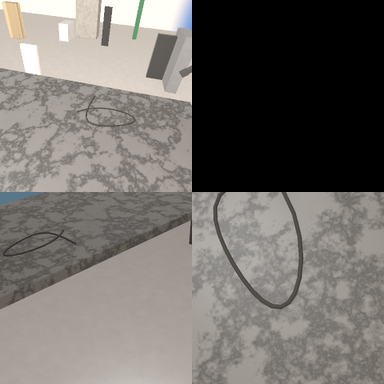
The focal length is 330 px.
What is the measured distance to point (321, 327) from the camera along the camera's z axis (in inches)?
13.07

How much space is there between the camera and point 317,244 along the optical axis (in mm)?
361

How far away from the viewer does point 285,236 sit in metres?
0.37

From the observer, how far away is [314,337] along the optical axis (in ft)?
1.08

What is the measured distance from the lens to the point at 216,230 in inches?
15.30

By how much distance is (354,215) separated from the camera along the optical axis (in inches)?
14.29

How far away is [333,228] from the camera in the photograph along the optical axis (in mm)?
363

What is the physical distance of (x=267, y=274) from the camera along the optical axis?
0.36m

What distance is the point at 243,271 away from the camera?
0.37m
